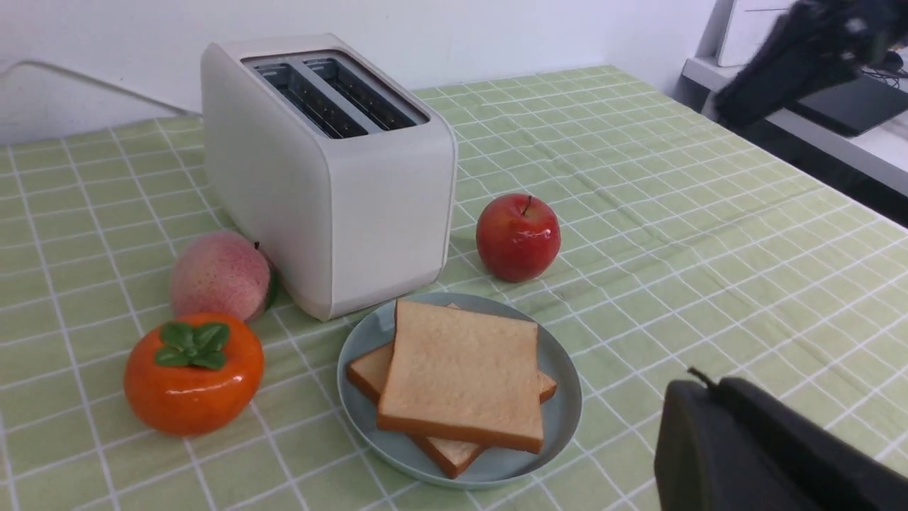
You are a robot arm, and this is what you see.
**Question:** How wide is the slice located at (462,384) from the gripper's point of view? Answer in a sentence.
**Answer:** The slice located at (462,384) measures 10.8 cm across.

